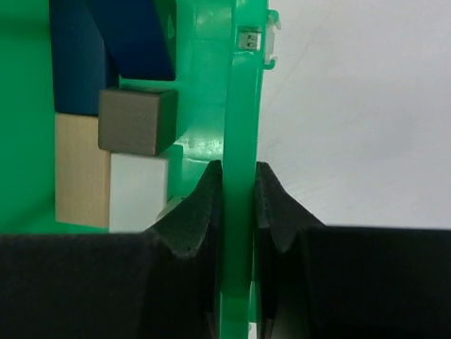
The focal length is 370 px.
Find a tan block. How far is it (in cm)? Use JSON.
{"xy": [81, 164], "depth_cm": 20.5}
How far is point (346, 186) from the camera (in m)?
0.281
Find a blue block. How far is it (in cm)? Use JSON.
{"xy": [83, 65], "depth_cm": 19.1}
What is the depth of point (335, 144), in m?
0.279
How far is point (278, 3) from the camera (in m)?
0.268
